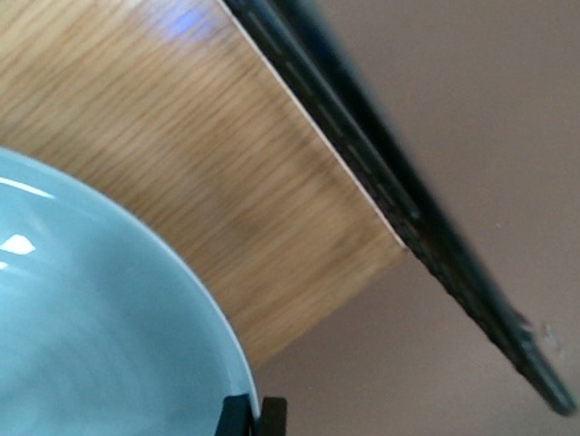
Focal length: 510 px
Depth reading at the spot at pixel (78,260)?
A. 16.2 cm
B. 35.2 cm
A.
Does the spot at pixel (558,179) lie farther from the camera than the spot at pixel (216,138)?
A. Yes
B. No
A.
Need depth of the wooden board at (170,149) from the camera.
A. 8.0 cm
B. 16.2 cm
B.
If you stretched a string from the wooden board at (170,149) straight to the spot at pixel (216,138), how long would it be in cm?
1.5 cm.
hey which is further back, the spot at pixel (31,249) or the spot at pixel (237,296)
A. the spot at pixel (31,249)
B. the spot at pixel (237,296)
B.
